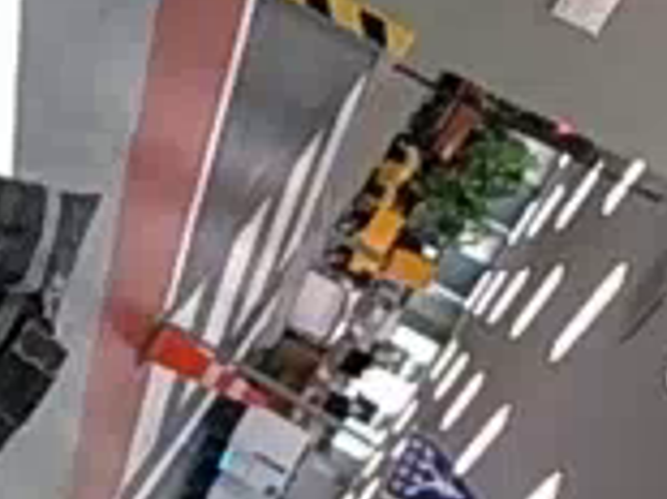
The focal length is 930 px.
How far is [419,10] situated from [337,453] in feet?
21.50

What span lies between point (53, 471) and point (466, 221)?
7.22m

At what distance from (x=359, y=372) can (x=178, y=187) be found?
566.5 centimetres

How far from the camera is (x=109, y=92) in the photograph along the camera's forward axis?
9.926 ft

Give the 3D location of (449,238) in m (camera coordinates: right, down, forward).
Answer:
(1.277, -0.126, 10.894)

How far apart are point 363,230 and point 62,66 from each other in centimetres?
752.0

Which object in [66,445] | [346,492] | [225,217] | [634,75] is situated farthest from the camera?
[346,492]

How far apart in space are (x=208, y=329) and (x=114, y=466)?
1.13 metres

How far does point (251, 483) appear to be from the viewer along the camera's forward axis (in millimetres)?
8308

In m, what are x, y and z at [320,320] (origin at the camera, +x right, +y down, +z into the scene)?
(-0.162, 0.732, 9.727)

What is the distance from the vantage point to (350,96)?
689.4 centimetres

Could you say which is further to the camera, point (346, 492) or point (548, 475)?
point (346, 492)

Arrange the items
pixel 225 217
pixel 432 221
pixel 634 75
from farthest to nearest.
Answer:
pixel 432 221, pixel 225 217, pixel 634 75

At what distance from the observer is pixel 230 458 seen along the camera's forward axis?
27.132ft

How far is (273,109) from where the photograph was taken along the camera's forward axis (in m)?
5.01

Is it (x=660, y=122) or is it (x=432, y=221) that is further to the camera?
(x=432, y=221)

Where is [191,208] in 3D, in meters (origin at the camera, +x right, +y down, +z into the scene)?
(-0.699, -0.200, 4.501)

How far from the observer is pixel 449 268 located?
35.509 ft

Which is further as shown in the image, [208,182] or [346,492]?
[346,492]

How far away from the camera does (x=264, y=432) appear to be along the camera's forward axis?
8121mm

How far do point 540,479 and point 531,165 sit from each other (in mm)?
5640

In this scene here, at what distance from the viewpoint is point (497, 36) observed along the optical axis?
256.7 centimetres

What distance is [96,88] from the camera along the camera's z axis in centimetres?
290.9
